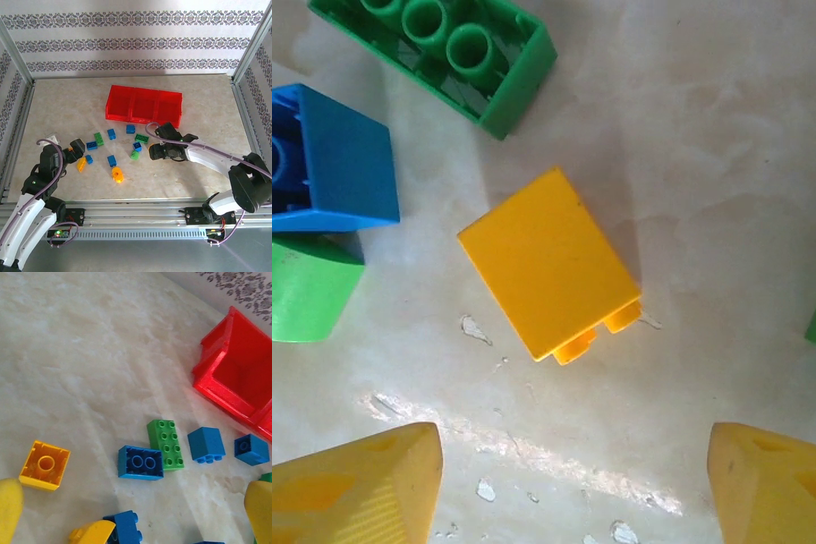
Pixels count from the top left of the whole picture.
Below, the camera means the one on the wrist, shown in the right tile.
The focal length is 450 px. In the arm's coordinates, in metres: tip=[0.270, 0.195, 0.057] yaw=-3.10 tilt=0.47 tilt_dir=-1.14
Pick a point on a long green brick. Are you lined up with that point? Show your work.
Long green brick: pixel (453, 51)
Spot straight below the gripper: (603, 386)
Offset right in the image ≈ -0.039 m
Offset up in the image ≈ 0.098 m
Image right, in the arm's axes = (cos(yaw), sin(yaw)) = (cos(-3.10), sin(-3.10)) = (-0.999, -0.042)
Image up, in the arm's axes = (-sin(yaw), cos(yaw)) = (0.042, -0.999)
Move = offset right * image right + offset up * image up = -0.039 * (-0.999, -0.042) + 0.098 * (0.042, -0.999) = (0.043, -0.096) m
Goal = tip + move = (0.270, 0.195) + (0.043, -0.096) = (0.313, 0.099) m
Length of the move = sqrt(0.043^2 + (-0.096)^2) = 0.105 m
Lined up (within 0.02 m)? 0.105 >= 0.02, so no
